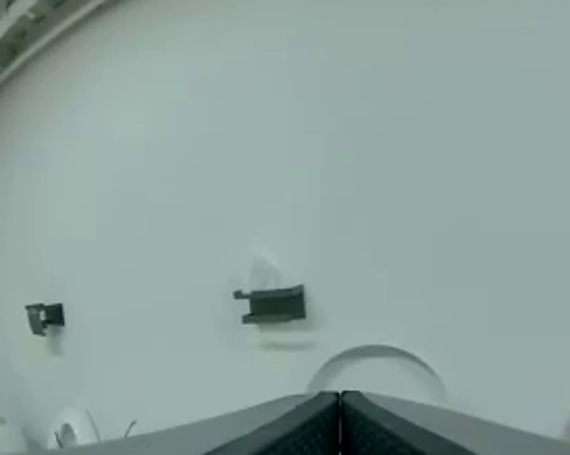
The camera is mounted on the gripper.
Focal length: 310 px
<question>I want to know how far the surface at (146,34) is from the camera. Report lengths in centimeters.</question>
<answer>119.8 cm, roughly.</answer>
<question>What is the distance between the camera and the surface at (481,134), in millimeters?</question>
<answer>Looks like 693 mm.</answer>
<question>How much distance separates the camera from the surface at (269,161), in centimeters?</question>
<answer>About 91.4 cm.</answer>
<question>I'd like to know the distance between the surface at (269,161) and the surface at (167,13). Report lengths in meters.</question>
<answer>About 0.859 m, straight-line.</answer>
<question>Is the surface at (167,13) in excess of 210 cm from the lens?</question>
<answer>nope</answer>
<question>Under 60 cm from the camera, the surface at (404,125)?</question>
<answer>nope</answer>
